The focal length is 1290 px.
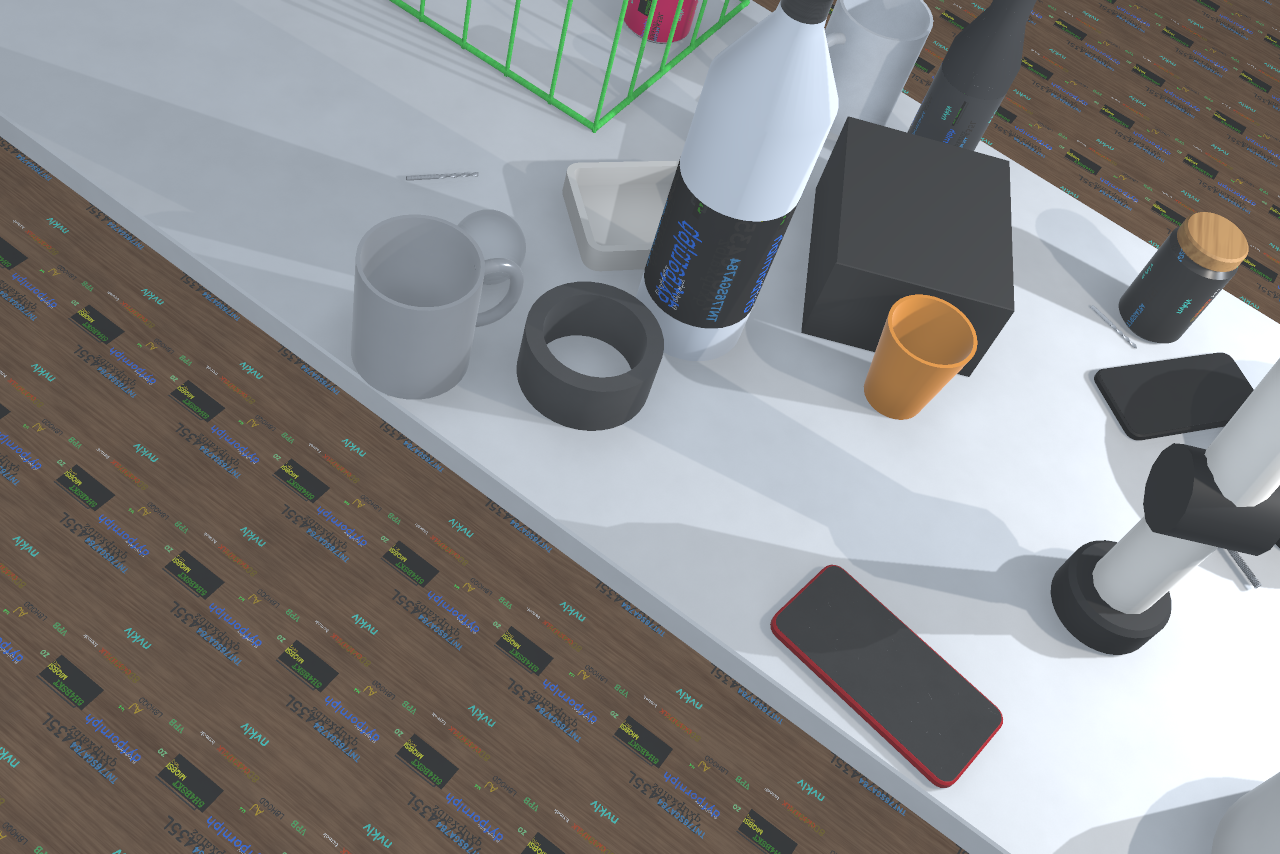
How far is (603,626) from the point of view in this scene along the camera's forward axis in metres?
1.611

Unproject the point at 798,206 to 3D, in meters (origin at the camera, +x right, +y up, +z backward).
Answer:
(0.138, 0.191, -1.123)

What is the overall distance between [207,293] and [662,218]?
1.041 m

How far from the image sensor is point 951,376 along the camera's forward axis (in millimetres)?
958

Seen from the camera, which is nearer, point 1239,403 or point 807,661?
point 807,661

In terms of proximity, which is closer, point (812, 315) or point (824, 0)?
point (824, 0)

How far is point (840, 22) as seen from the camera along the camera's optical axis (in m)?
1.121

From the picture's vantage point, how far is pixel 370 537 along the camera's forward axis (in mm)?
1613

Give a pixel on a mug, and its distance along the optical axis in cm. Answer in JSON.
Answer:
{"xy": [874, 56], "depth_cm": 111.8}

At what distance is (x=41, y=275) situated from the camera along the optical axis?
5.690 feet

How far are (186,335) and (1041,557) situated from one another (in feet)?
3.959

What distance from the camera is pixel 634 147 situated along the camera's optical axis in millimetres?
1122

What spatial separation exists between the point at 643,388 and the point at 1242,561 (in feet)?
1.570

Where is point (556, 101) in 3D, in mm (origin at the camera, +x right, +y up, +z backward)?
(-73, 283, -1125)

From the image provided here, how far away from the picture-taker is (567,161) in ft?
3.591

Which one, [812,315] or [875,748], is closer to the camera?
[875,748]

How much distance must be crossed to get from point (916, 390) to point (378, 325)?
1.303ft

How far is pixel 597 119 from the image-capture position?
3.640ft
